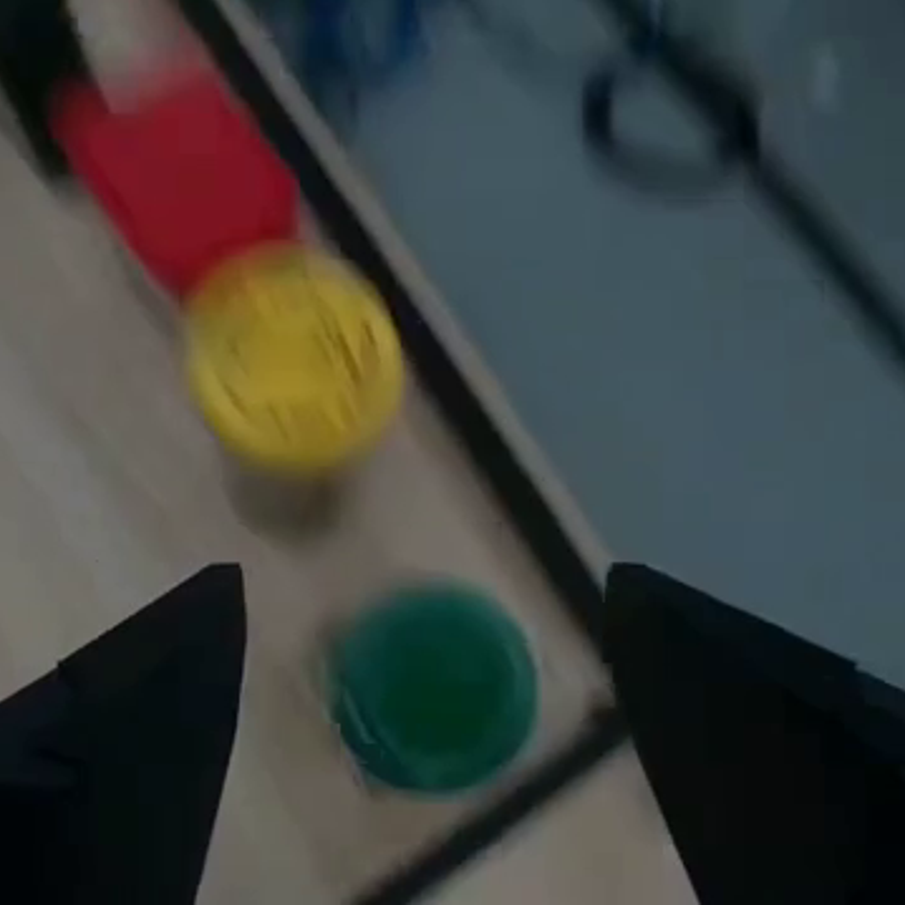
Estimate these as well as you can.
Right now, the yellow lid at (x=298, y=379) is 75 mm from the gripper tips.
